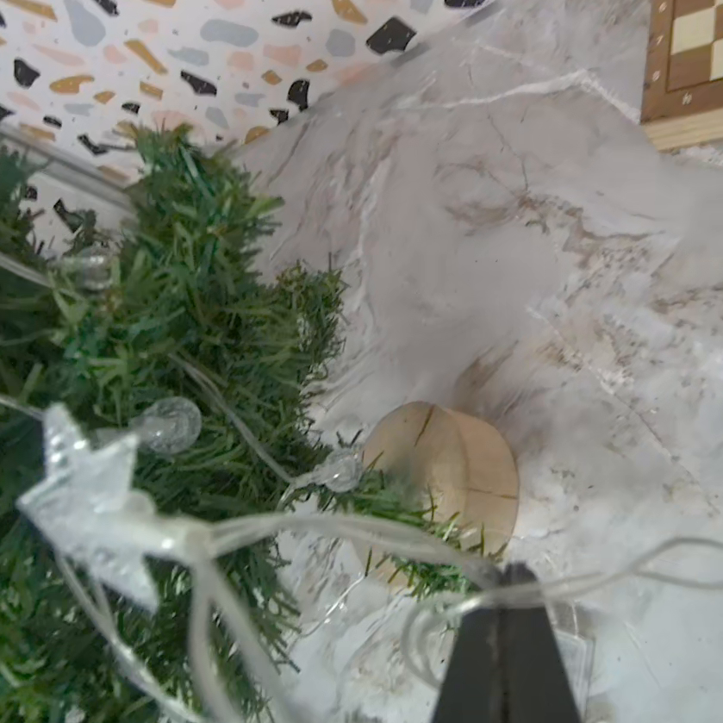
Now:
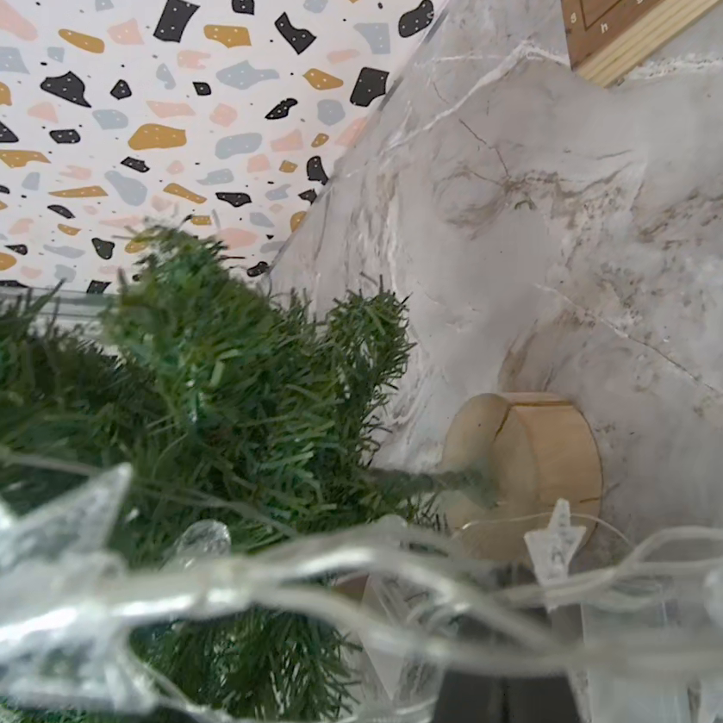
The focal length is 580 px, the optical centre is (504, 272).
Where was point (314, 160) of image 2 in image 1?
[301, 83]
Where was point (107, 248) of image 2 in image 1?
[28, 75]
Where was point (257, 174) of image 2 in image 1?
[235, 70]
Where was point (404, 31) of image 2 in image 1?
[449, 1]
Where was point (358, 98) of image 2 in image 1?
[374, 43]
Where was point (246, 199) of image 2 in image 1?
[211, 91]
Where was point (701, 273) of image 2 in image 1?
[708, 362]
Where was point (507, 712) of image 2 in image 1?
on the gripper
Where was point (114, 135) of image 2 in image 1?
out of view
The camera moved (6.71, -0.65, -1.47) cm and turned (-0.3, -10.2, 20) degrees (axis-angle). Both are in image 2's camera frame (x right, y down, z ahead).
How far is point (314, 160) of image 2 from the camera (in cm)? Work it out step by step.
Match in image 1: (301, 83)
Lens distortion: small, but non-square pixels can throw off triangulation
Depth by eye ≈ 73.5 cm
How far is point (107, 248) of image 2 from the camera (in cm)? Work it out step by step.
Match in image 1: (28, 75)
Lens distortion: small, but non-square pixels can throw off triangulation
Depth by eye ≈ 78.8 cm
